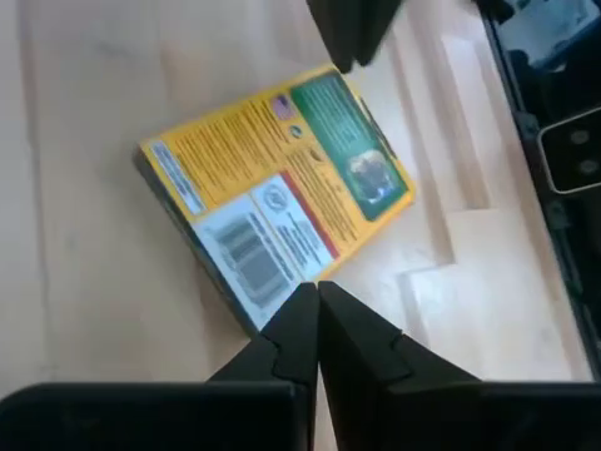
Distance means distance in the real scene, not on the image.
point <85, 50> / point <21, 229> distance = 6cm
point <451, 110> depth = 24cm
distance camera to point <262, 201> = 14cm
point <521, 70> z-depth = 29cm
